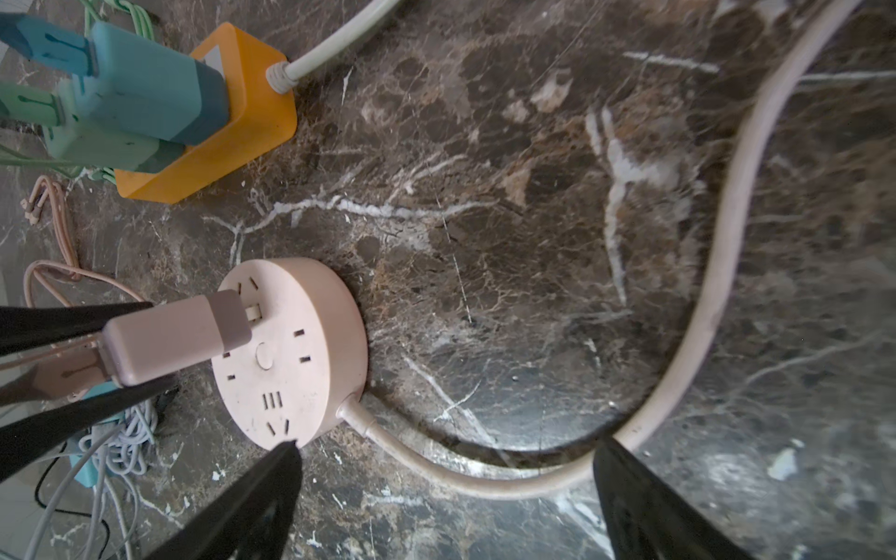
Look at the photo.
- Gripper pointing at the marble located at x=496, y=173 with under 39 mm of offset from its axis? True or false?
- false
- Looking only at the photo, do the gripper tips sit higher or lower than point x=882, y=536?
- higher
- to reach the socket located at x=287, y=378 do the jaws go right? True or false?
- false
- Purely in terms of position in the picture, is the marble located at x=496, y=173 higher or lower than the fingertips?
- higher
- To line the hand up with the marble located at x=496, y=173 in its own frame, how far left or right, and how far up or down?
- right 23 mm, up 63 mm
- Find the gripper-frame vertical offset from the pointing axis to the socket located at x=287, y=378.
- down 31 mm
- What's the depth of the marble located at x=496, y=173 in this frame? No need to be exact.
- roughly 138 mm
